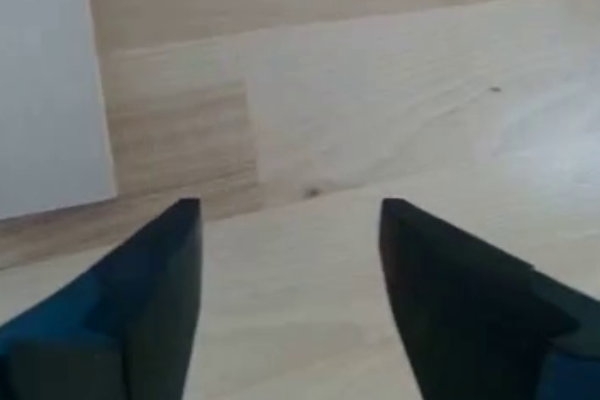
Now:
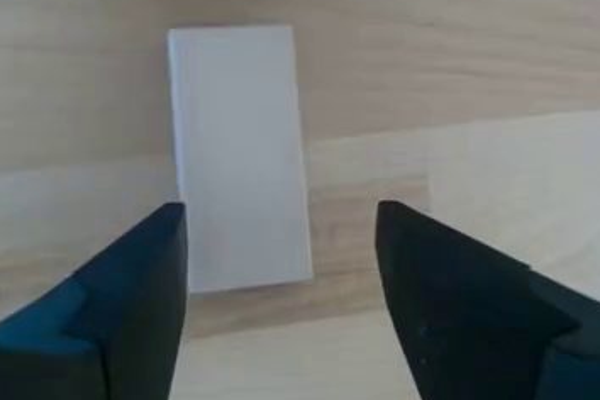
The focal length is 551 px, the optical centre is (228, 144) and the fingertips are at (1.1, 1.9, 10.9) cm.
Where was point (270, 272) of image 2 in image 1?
[67, 196]
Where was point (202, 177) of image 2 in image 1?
out of view
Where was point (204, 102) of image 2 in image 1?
out of view
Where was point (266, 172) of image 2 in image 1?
[55, 88]
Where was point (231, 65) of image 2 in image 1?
out of view
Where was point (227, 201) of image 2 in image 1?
[11, 124]
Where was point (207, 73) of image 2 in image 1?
out of view
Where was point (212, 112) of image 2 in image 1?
out of view
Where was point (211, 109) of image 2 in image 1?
out of view
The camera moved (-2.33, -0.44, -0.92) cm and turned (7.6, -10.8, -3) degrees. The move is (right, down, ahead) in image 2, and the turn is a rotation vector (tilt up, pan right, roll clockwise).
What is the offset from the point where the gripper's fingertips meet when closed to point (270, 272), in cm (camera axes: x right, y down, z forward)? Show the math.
Match in image 1: (67, 196)
Lens distortion: small
With the camera's turn undone = (67, 196) rotated by (-7.6, 10.8, 3) degrees = (169, 262)
Shift in x = 169 - 270 = -101 px
Pixels from centre = 169 - 228 = -59 px
Depth = (focal length * move right - pixels from centre * move ahead) / shift = (551 * (-2.33) - (-59) * (-0.92)) / (-101) = (-1283.83 - 54.28) / (-101) = -1338.11 / (-101) = 13.2 cm
Right of the camera = (x - centre x) * depth / focal length = (270 - 228) * 13.2 / 551 = 1.0 cm
Down from the camera = (y - centre y) * depth / focal length = (272 - 144) * 13.2 / 551 = 3.1 cm
From the fingertips = (right, down, depth) - fingertips = (1.0, 3.1, 13.2) - (1.1, 1.9, 10.9) = (-0.1, 1.2, 2.3) cm
Would the fingertips close on that exact spot? no
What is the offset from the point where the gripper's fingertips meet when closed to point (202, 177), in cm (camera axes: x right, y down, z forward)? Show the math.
Match in image 1: out of view, so can't triangulate
Estimated depth ~ 12.7 cm
Right of the camera = (x - centre x) * depth / focal length = (202 - 228) * 12.7 / 551 = -0.6 cm
Down from the camera = (y - centre y) * depth / focal length = (177 - 144) * 12.7 / 551 = 0.8 cm
From the fingertips = (right, down, depth) - fingertips = (-0.6, 0.8, 12.7) - (1.1, 1.9, 10.9) = (-1.7, -1.1, 1.8) cm
Would the fingertips close on that exact spot? no
